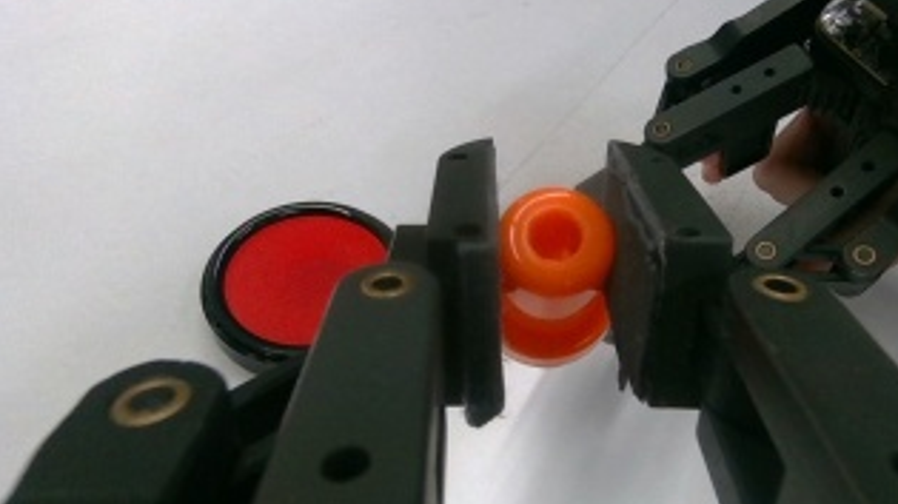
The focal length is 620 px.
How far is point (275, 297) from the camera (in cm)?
20.0
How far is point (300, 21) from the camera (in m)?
0.324
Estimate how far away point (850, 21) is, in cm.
16.6
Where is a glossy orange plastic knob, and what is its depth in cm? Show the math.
Position in the image: (554, 226)
Opposite edges: (557, 189), (557, 363)
Size in the image = 363 - 189 = 174 px
Real size ≈ 3.0 cm
Depth = focal length · real size / size in the image = 620 · 3.0 / 174 = 10.7 cm
